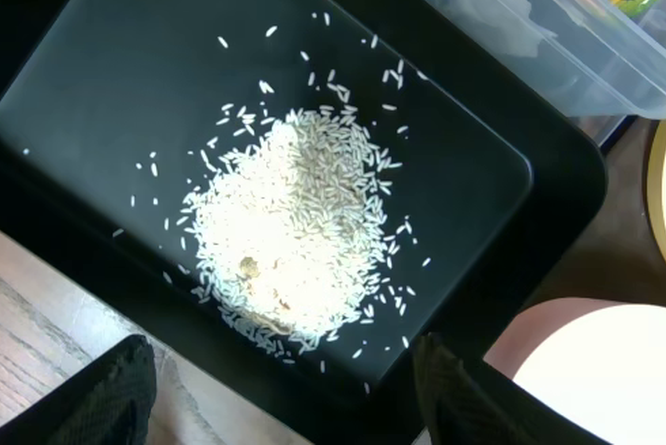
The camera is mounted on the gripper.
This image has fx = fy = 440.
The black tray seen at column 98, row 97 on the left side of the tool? Yes.
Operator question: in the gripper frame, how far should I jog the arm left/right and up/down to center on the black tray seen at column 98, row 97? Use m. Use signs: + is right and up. (-0.092, 0.021)
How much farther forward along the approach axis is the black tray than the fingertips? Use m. 0.151
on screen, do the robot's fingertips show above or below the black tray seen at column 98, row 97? Below.
